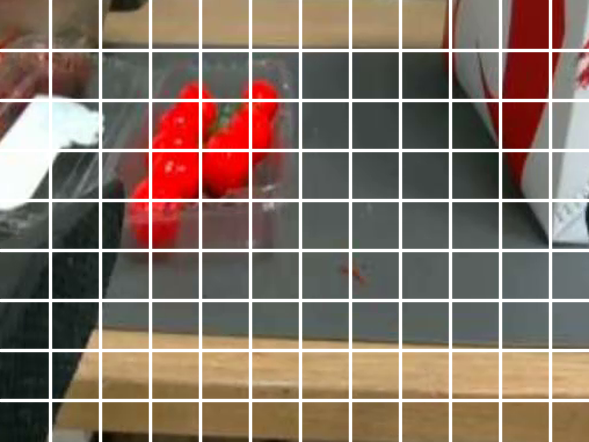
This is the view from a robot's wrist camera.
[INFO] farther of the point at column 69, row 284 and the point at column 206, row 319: point at column 206, row 319
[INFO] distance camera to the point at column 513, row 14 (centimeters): 33.2
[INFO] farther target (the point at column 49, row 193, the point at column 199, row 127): point at column 199, row 127
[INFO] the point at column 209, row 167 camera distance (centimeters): 32.7
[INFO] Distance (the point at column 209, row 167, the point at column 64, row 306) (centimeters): 23.3
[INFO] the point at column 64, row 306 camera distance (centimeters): 9.7
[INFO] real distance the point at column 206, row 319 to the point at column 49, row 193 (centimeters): 11.9
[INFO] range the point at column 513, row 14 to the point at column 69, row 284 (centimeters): 30.8
